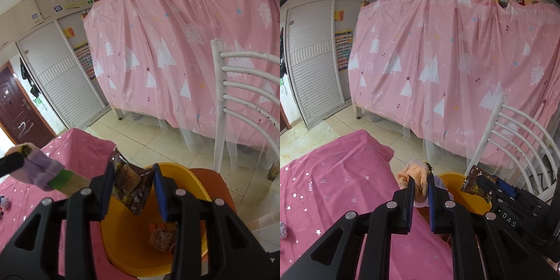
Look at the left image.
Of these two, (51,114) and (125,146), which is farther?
(51,114)

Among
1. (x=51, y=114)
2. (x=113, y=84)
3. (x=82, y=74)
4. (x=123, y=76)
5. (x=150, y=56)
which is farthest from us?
(x=51, y=114)

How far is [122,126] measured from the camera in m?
1.761

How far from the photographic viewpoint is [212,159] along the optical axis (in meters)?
0.917

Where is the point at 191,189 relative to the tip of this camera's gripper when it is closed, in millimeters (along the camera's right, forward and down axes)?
(117, 129, 74)

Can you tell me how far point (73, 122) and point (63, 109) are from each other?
295 millimetres

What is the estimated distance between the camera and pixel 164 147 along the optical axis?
121.2cm

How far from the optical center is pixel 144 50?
33.62 inches

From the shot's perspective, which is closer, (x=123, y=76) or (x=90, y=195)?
(x=90, y=195)

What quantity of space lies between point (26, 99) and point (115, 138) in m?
2.047

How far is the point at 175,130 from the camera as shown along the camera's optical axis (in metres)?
1.303

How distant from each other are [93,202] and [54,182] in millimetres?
91

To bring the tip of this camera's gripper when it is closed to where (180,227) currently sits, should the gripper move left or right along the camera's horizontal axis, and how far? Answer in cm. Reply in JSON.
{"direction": "right", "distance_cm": 2.6}

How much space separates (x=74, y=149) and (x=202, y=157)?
3.141 ft

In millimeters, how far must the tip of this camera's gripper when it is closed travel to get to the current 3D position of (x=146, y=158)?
1086

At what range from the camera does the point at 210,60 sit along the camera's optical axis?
1.949ft

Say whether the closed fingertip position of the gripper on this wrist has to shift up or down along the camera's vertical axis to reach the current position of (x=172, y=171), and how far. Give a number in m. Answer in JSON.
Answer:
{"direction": "down", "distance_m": 0.040}

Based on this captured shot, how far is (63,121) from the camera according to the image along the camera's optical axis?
1.897 metres

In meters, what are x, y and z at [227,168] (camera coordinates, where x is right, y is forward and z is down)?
(0.640, 0.800, 0.209)

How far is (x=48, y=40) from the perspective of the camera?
1.241 metres

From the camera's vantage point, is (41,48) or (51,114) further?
(51,114)

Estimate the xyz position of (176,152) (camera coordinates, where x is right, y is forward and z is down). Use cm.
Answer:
(31.8, 111.7, 10.4)

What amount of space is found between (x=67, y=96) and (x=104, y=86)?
2.468 feet

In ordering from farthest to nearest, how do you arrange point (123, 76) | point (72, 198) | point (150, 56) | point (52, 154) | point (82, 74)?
1. point (82, 74)
2. point (123, 76)
3. point (150, 56)
4. point (52, 154)
5. point (72, 198)

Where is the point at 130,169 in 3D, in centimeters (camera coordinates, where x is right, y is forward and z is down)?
(-0.8, 10.8, 2.4)

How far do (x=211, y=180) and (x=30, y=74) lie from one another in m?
2.343

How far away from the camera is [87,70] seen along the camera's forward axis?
74.40 inches
